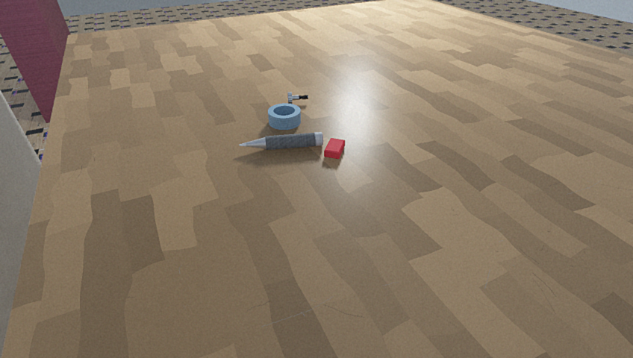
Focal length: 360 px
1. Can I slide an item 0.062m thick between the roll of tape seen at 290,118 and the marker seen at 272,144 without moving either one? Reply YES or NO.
NO.
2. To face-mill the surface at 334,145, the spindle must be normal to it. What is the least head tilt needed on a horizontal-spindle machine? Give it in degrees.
90
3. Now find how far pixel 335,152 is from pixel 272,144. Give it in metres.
0.082
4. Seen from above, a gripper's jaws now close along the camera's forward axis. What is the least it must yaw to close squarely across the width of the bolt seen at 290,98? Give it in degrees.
7
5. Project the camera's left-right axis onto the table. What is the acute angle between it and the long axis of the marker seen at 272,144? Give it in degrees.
9
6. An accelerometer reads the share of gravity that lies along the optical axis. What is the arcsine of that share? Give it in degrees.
37
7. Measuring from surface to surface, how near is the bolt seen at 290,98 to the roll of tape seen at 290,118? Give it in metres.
0.030
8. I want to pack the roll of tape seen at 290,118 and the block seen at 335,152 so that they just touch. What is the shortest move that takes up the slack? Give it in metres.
0.068
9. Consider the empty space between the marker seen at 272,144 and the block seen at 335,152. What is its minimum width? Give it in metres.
0.007
